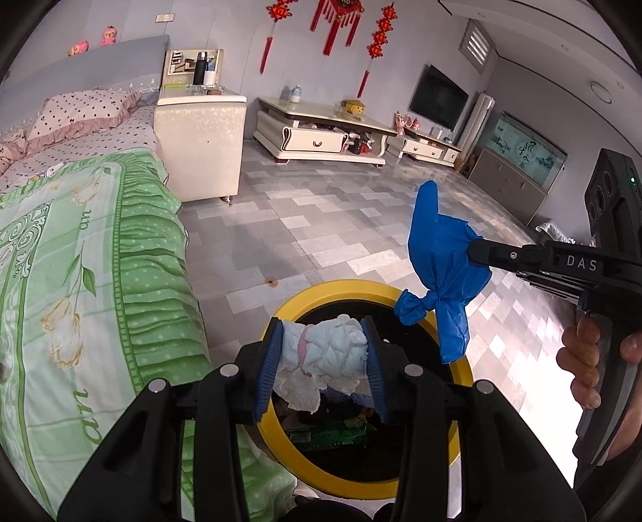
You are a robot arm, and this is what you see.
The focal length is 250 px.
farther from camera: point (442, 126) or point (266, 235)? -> point (442, 126)
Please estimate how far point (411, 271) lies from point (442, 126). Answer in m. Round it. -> 3.6
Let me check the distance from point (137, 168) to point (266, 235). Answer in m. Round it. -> 0.8
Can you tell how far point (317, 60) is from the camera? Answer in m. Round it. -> 1.9
